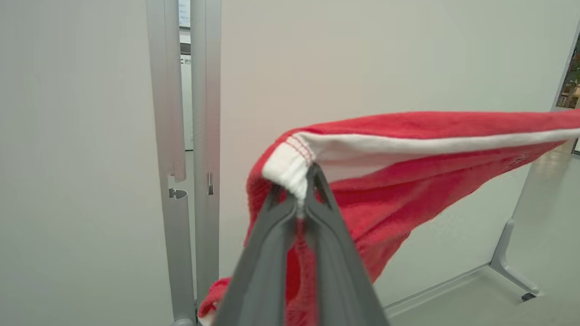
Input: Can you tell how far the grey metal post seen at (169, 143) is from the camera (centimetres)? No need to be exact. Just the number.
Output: 35
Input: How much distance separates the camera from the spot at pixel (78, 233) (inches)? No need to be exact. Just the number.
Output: 13
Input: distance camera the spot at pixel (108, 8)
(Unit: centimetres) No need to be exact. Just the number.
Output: 27
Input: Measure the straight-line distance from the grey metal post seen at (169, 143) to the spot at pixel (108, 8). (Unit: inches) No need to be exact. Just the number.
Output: 6
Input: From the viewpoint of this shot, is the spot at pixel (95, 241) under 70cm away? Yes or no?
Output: Yes.
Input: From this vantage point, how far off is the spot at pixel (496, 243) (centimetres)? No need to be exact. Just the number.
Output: 88
